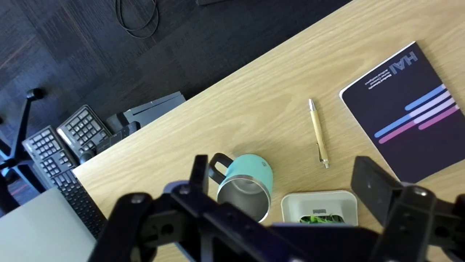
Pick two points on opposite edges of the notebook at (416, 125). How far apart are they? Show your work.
Physical size ≈ 21.1 cm
Opposite edges: (376, 67), (445, 167)
Size in the image = √((445 - 376)² + (167 - 67)²) = 121 px
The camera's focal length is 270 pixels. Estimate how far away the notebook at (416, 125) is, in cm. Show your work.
Distance = focal length · physical size / size in the image = 270 · 21.1 / 121 = 47.1 cm
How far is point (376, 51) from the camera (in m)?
0.43
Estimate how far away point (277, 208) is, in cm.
55.7
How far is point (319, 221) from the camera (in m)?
0.47
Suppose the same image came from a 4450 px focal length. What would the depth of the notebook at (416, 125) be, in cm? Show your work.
Distance = focal length · physical size / size in the image = 4450 · 21.1 / 121 = 776.0 cm
